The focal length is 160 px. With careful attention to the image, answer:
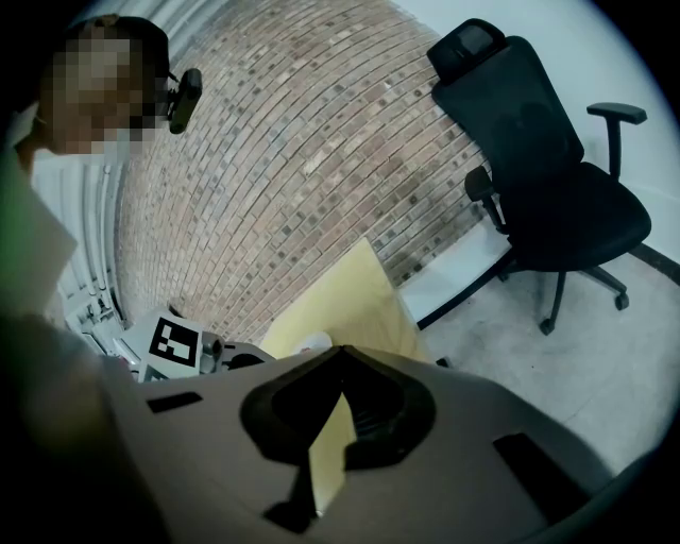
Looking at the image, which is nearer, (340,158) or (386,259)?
(340,158)

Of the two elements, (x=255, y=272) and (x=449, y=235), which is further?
(x=255, y=272)

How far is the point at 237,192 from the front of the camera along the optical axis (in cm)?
67.1

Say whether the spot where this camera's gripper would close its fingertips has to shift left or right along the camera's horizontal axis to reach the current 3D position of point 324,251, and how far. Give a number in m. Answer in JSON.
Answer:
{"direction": "left", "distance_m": 0.077}

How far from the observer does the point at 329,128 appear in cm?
55.2

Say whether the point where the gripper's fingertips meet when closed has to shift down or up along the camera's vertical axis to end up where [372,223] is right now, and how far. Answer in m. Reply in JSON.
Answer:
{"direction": "up", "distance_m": 0.250}

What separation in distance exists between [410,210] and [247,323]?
126.2 centimetres

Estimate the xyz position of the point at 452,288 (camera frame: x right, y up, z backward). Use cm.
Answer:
(61.4, -12.6, -78.2)

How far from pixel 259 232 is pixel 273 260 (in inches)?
6.58

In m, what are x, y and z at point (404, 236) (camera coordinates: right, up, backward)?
(0.304, 0.143, -0.740)

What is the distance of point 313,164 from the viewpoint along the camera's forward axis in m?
0.62

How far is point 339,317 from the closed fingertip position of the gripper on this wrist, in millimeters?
182

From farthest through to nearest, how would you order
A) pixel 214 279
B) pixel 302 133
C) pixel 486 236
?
pixel 214 279 → pixel 486 236 → pixel 302 133

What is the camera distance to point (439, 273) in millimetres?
778

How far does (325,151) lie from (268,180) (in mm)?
290

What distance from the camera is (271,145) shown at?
582 mm

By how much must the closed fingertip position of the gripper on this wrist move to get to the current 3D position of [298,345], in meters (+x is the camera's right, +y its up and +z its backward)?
(-0.081, -0.109, -0.192)

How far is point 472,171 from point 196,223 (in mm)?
1376

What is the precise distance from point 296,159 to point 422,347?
77.4 cm

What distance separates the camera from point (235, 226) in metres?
0.74

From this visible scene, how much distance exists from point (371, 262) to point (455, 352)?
0.77m

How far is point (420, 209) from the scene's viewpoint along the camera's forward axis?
68.2 cm

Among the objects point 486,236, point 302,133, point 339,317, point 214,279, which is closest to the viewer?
point 339,317

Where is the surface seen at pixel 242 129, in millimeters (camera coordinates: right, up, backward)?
(-464, 643, -540)

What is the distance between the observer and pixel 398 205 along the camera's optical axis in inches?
26.82

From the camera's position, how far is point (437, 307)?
835 mm

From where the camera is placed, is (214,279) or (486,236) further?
(214,279)
